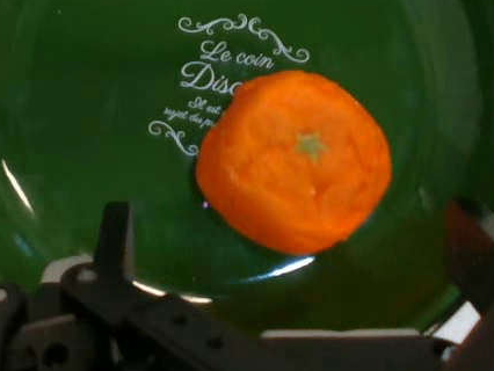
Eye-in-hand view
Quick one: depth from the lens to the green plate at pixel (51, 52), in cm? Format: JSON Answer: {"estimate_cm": 28.0}
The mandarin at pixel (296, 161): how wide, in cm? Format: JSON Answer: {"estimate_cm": 5.9}
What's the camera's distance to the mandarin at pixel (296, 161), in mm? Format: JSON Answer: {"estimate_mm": 228}
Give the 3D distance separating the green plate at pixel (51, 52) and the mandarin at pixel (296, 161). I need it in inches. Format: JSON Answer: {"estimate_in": 4.3}
